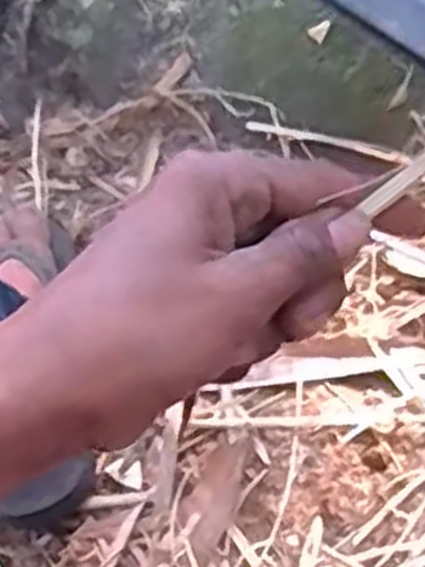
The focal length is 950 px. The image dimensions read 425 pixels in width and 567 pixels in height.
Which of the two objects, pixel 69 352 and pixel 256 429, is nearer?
pixel 69 352

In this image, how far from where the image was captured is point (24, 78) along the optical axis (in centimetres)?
91.4

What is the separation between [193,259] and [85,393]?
0.157 feet

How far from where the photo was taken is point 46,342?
0.260 meters

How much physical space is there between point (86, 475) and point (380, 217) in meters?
0.453

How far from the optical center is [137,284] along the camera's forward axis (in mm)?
264

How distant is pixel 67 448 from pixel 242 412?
0.459 meters

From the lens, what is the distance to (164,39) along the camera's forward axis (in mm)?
848

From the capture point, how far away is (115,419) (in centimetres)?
27.1

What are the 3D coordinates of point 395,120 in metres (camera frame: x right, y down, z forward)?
(0.151, -0.132, 0.791)

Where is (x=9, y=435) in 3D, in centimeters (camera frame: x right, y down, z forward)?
(-5.4, 4.1, 26.0)

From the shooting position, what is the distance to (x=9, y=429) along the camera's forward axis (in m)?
0.258

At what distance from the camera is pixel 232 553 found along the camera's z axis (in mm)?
667

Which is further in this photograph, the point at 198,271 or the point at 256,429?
the point at 256,429

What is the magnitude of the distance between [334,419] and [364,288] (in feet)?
0.393

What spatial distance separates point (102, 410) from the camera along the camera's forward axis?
0.265 metres

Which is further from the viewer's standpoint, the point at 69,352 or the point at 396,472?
the point at 396,472

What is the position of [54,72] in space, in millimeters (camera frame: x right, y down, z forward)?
(-134, -179, 880)

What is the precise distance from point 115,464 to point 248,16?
1.245 ft

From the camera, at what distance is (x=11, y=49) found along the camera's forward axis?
91.0cm
